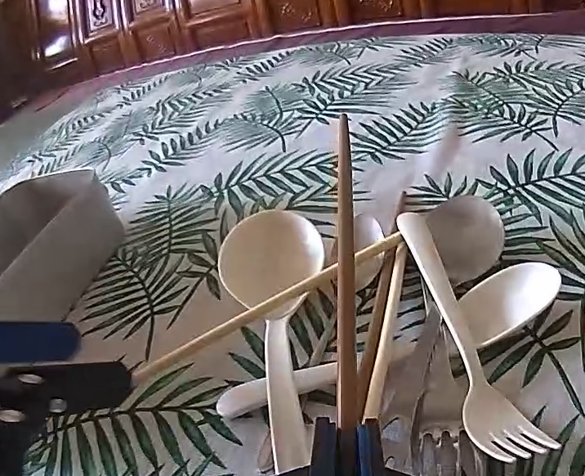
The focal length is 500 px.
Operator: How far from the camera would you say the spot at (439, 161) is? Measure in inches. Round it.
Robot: 13 in or so.
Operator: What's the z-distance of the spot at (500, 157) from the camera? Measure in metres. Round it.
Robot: Around 0.31 m.
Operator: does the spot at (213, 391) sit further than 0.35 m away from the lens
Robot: nope
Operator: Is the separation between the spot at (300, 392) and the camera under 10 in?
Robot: yep
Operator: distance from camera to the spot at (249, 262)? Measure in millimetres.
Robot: Roughly 257 mm from the viewpoint.
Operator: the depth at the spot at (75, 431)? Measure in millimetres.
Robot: Depth: 217 mm.
